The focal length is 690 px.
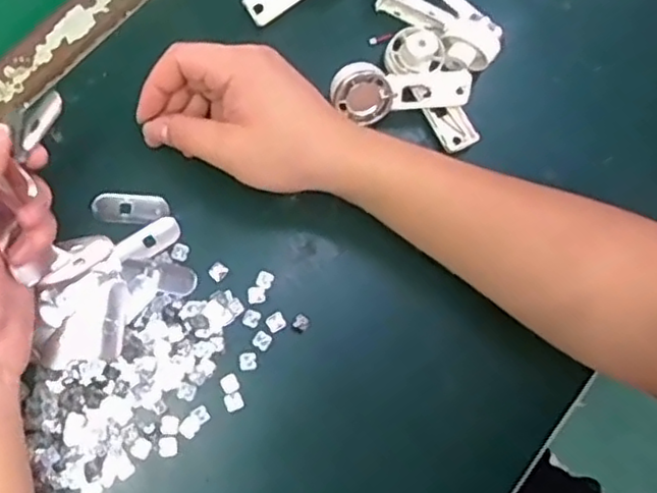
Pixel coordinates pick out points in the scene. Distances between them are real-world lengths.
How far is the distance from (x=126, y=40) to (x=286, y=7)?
117 millimetres

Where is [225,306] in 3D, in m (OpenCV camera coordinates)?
(-0.068, 0.038, 0.437)

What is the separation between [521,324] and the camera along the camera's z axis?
45.8 cm

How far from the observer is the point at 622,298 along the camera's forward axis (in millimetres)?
417

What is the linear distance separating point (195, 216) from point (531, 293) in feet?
0.701

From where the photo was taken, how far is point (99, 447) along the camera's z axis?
40.2cm

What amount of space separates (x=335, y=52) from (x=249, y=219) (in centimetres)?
14.5

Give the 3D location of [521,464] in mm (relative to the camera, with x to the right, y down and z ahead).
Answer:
(113, 131, 446)

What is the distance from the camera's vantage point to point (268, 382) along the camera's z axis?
433mm

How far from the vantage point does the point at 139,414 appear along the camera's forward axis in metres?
0.412

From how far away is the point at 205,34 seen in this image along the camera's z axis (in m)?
0.479

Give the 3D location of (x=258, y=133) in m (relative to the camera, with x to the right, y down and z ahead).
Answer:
(-0.044, -0.068, 0.409)

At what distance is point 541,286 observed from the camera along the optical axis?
0.431 m

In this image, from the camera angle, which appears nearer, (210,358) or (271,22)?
(210,358)

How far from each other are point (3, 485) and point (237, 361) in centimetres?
15.4

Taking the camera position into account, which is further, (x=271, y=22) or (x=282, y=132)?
(x=271, y=22)

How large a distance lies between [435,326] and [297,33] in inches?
9.00

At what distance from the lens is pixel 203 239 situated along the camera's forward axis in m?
0.446

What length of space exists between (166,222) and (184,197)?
2.2 centimetres

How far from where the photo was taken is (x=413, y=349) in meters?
0.457
